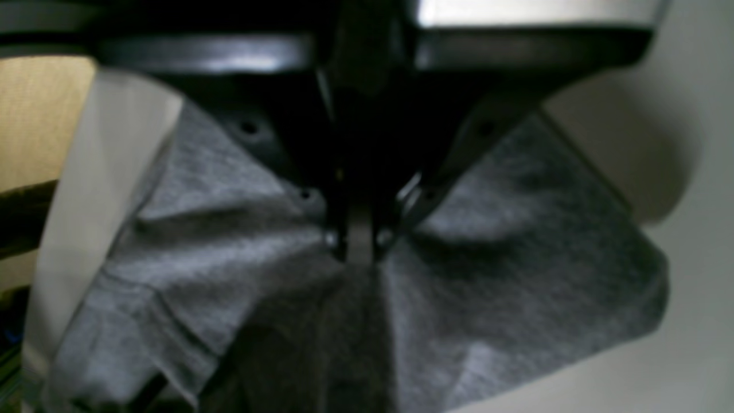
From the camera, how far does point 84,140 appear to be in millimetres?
125

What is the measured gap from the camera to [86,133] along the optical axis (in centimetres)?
12.4

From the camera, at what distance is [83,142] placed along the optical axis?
0.12 metres
